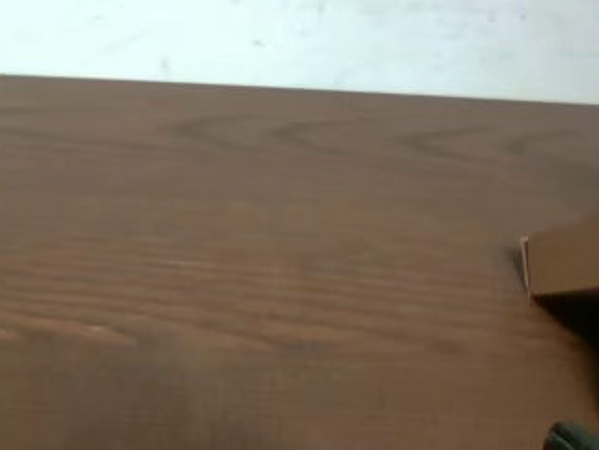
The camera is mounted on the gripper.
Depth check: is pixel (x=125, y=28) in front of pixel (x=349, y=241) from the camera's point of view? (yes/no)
no

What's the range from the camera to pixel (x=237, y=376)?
around 304 mm

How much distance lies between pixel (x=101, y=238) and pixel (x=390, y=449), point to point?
around 218 mm

